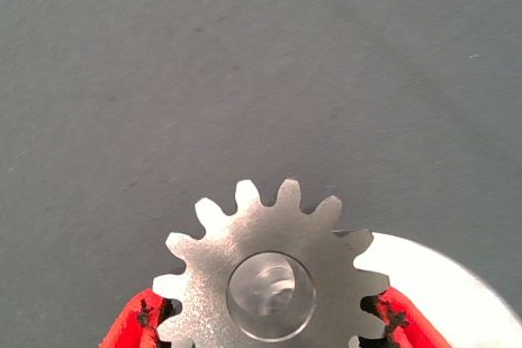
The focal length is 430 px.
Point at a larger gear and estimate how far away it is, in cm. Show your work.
Position in the image: (270, 290)
Endpoints: (165, 275), (378, 319)
Apparent size = √((378 - 165)² + (319 - 275)²) = 217 px
Physical size ≈ 3.8 cm
Distance from the camera = focal length × physical size / apparent size = 430 × 3.8 / 217 = 7.5 cm
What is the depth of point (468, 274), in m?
0.144
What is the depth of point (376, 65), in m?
0.154
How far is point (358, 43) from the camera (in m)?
0.155
